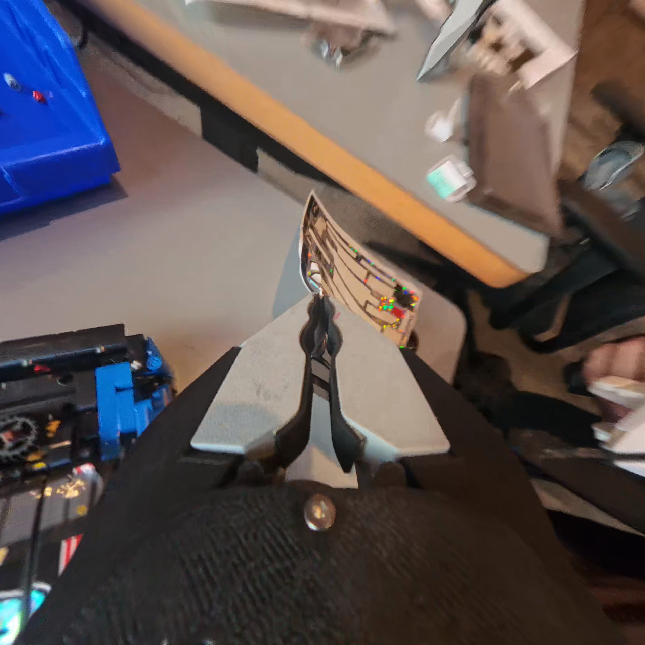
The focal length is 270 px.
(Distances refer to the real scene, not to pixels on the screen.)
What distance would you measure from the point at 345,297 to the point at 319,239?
0.044m

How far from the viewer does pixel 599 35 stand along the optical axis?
294.0 cm

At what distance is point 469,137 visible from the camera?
0.898 feet

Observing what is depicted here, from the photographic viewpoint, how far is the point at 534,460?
255mm

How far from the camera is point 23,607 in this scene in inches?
3.98

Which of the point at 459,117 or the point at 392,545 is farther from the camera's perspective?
the point at 459,117

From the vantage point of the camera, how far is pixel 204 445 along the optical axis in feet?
0.213

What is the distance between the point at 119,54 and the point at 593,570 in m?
0.776

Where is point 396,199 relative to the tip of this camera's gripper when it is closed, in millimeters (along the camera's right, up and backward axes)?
(65, 94, -86)

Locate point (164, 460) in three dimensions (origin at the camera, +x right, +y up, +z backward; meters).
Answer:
(-0.036, -0.031, -0.062)

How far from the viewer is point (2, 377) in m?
0.142

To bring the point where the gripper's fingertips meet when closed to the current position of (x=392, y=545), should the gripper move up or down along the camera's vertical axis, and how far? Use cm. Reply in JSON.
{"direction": "down", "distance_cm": 5.3}

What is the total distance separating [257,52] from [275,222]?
0.446 feet

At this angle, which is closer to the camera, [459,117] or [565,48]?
[459,117]

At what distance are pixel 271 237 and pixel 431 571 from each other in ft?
0.876

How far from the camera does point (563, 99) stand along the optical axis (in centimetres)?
40.1

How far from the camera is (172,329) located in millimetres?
214

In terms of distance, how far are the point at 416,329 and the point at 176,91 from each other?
1.200 feet

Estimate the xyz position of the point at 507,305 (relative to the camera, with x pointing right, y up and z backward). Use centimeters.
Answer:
(46.6, 4.2, -68.0)

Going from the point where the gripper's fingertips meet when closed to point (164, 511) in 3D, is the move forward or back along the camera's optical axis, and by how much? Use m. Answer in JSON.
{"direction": "back", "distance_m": 0.099}

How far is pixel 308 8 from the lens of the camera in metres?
0.249

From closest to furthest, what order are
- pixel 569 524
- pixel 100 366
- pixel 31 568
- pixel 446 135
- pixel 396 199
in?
pixel 31 568, pixel 100 366, pixel 396 199, pixel 446 135, pixel 569 524

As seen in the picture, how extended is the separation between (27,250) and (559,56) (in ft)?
2.404

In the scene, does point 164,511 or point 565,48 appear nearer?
point 164,511

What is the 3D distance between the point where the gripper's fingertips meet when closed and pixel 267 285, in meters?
0.112

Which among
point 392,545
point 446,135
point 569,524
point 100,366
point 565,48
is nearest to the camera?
point 392,545

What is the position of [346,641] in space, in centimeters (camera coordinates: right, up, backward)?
(0.3, -4.3, -3.7)
